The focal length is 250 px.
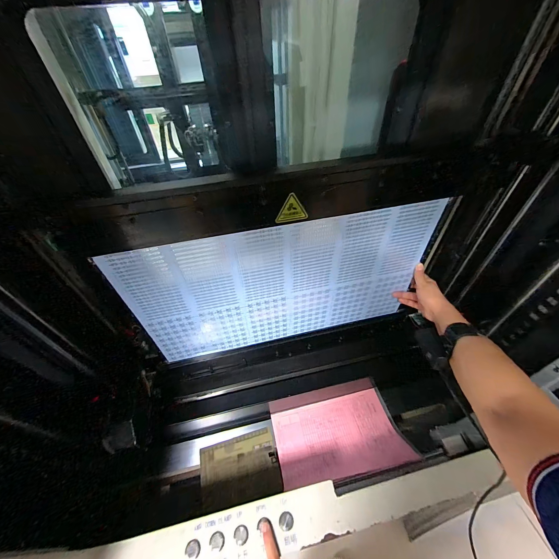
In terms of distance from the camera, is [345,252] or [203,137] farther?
[203,137]

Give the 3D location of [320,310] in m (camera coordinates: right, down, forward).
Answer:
(0.099, 0.075, 0.614)

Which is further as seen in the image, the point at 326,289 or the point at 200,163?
the point at 200,163

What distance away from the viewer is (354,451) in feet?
1.998

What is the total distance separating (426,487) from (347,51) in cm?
98.4

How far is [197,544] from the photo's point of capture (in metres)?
0.418

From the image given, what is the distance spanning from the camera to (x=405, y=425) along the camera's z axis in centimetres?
65.2

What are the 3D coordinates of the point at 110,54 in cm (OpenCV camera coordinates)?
(-86.4, -114.7, 127.6)

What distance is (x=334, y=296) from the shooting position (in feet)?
1.917

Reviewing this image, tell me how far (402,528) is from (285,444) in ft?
2.487

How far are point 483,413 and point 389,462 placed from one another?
279 millimetres

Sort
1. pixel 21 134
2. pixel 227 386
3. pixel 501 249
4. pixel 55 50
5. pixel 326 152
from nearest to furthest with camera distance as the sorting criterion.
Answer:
pixel 21 134 → pixel 501 249 → pixel 227 386 → pixel 326 152 → pixel 55 50

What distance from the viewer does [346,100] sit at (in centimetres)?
68.9

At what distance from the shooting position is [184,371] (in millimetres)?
638

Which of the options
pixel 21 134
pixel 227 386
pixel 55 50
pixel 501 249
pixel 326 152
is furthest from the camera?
pixel 55 50

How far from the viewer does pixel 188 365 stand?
0.645 m

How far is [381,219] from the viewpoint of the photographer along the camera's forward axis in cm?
47.1

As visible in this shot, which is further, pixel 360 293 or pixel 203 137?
pixel 203 137

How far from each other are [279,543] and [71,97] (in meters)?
1.395

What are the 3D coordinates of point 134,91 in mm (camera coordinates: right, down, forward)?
(-672, -874, 1163)

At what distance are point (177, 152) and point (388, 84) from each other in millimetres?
1217

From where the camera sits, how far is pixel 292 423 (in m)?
0.663

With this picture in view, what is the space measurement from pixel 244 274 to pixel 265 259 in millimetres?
49
